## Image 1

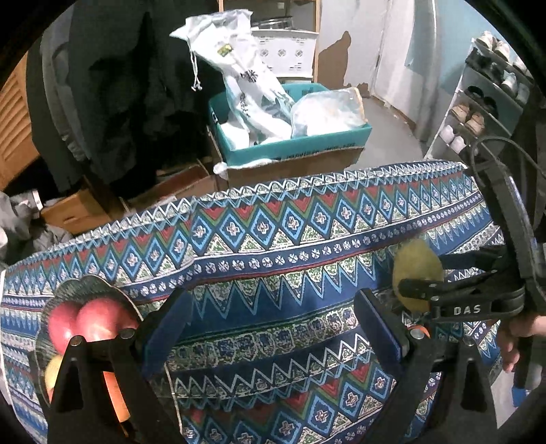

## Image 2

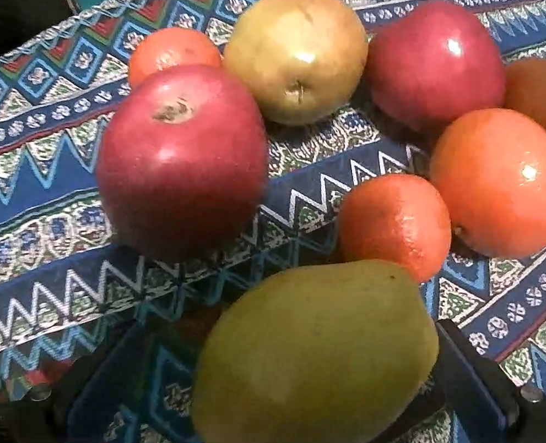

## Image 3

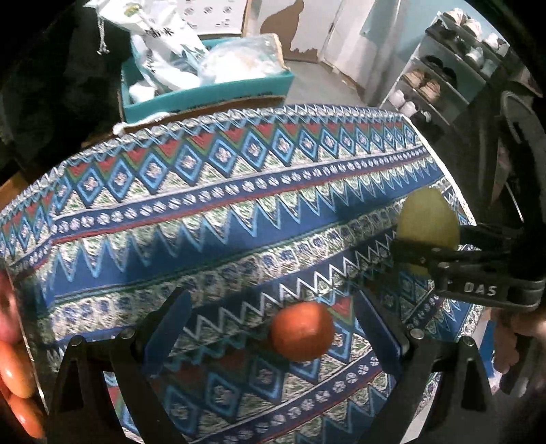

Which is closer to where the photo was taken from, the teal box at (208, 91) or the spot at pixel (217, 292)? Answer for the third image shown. spot at pixel (217, 292)
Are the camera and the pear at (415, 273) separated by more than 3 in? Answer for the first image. Yes
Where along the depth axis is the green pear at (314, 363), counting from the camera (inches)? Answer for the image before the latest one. 3.0
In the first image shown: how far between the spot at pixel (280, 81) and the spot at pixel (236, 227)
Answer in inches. 21.7
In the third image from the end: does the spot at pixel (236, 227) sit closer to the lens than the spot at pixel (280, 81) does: Yes
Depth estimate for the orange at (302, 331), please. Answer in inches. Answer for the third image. 4.8
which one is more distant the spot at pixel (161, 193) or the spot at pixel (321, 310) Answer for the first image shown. spot at pixel (161, 193)
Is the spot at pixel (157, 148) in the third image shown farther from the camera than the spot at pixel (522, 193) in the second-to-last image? Yes
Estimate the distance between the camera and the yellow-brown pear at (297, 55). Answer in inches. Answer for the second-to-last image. 4.5
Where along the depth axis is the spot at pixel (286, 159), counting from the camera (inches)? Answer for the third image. 8.9
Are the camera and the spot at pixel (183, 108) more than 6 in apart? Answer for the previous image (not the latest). No
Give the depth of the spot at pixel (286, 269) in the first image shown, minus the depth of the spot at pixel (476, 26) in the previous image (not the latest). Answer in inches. 3.8
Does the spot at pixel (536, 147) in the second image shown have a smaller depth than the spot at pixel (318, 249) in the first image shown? Yes
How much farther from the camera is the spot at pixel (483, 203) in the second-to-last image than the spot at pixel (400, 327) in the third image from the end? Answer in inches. 1.4
